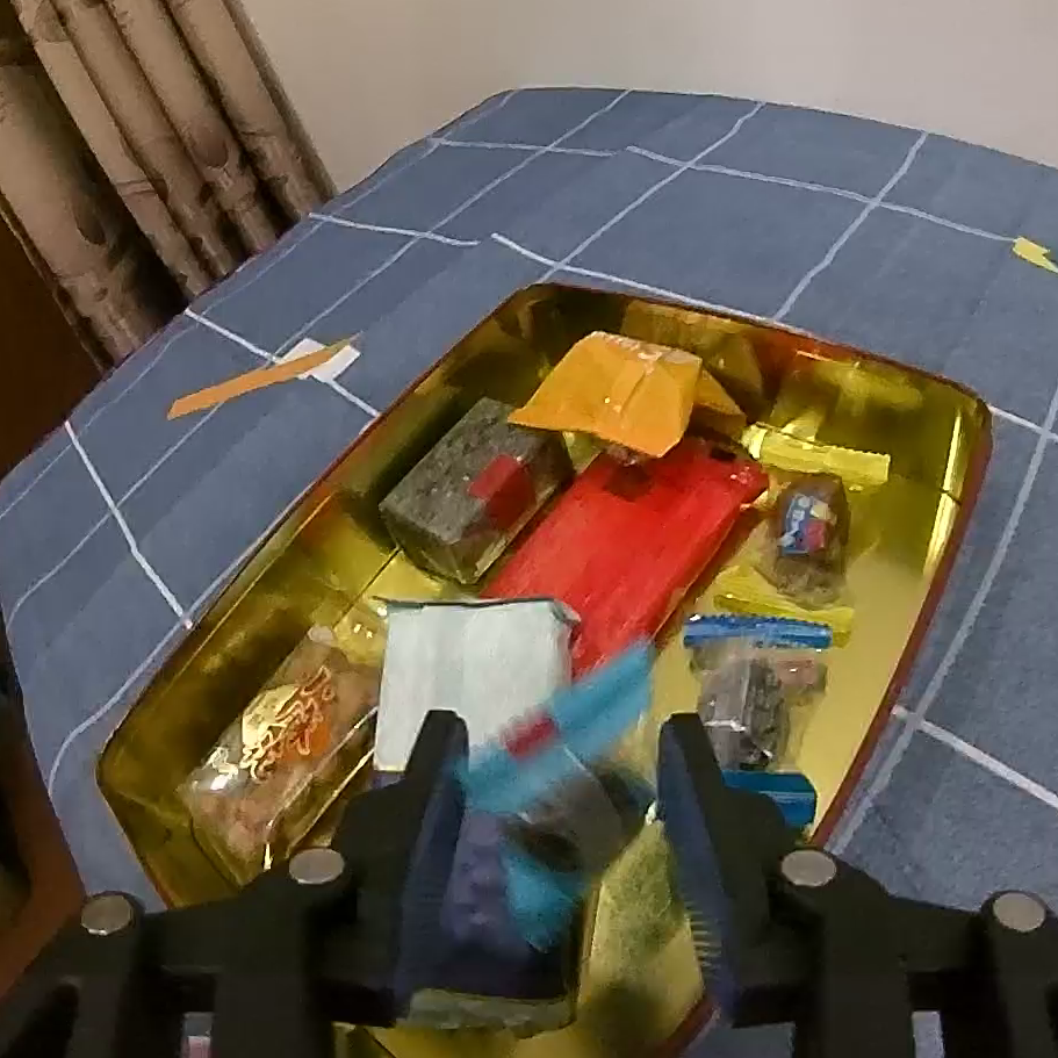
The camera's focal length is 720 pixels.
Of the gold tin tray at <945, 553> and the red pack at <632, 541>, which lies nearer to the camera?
gold tin tray

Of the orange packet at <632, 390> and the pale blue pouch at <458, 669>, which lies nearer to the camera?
pale blue pouch

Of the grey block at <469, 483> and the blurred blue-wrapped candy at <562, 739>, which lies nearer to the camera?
blurred blue-wrapped candy

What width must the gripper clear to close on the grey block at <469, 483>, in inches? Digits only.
2.4

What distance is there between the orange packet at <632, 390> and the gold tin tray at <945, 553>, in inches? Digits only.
4.3

